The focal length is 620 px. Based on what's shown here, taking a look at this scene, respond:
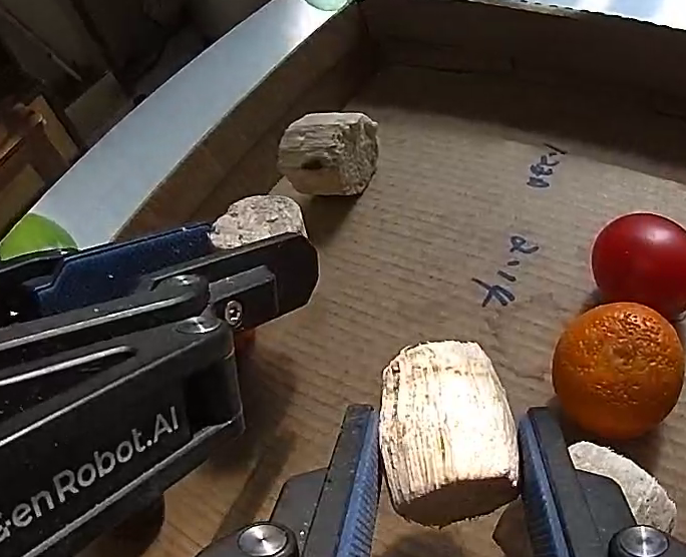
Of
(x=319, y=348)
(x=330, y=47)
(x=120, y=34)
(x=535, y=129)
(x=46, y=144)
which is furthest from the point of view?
(x=120, y=34)

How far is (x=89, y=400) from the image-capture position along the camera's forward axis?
72mm

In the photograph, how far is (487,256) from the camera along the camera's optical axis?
0.615 feet

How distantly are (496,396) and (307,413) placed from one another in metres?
0.07

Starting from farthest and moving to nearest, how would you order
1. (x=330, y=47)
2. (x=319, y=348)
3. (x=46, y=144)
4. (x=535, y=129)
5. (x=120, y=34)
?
(x=120, y=34), (x=46, y=144), (x=330, y=47), (x=535, y=129), (x=319, y=348)

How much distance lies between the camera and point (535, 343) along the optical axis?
165 mm

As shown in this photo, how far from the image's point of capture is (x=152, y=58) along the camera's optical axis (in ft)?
6.37

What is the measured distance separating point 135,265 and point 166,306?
5.8 centimetres

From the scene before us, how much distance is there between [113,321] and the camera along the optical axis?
0.10 meters

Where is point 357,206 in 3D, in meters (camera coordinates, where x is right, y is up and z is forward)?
(0.005, 0.025, 0.218)

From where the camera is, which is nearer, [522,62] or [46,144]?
[522,62]

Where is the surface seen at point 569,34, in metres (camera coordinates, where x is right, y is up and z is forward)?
(0.081, 0.090, 0.203)

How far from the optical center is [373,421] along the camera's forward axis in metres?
0.11

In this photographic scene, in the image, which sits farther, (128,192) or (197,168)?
(128,192)

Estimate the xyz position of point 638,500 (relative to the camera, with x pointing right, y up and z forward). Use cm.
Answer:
(5.6, -4.4, 10.5)

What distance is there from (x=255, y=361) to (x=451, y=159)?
0.10 meters

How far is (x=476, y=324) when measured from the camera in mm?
174

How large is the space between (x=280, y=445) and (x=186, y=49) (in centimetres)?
205.4

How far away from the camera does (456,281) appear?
186 millimetres

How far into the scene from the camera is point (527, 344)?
0.17m

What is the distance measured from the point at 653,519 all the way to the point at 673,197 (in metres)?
0.12

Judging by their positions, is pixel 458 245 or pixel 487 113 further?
pixel 487 113

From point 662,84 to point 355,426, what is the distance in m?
0.17
